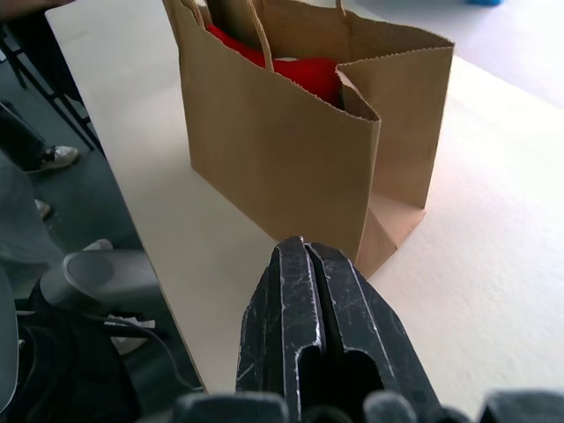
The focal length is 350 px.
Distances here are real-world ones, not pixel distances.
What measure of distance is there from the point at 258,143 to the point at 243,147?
2.2 cm

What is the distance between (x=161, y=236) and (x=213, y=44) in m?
0.156

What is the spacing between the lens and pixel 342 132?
0.153 m

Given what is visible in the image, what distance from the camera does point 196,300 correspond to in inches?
9.85

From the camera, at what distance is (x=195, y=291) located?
0.254 m

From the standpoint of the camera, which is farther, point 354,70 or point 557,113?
point 557,113

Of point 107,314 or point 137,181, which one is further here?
point 107,314

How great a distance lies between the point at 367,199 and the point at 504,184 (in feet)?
0.550

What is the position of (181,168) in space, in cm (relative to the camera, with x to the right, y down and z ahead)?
(-8.8, -4.0, 32.3)

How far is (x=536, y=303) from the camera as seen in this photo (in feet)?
0.708

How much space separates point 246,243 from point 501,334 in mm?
178

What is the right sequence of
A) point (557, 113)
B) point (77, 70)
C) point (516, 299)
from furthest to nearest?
point (77, 70), point (557, 113), point (516, 299)

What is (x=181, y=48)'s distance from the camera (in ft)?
0.754

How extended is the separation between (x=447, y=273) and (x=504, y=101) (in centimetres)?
19.3

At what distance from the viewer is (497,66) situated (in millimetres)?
346

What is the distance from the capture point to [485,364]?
0.200 metres

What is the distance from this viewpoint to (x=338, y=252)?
0.263ft

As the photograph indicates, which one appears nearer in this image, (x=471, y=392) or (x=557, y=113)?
(x=471, y=392)

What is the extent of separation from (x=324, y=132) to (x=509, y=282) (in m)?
0.167

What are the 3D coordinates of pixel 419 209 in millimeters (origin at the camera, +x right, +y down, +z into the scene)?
(105, -2, 254)

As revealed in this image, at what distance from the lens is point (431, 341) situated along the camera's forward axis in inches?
8.30

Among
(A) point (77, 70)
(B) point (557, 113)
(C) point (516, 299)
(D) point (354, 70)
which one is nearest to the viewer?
(D) point (354, 70)

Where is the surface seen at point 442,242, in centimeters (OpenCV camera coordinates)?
(11.8, 2.2, 24.7)
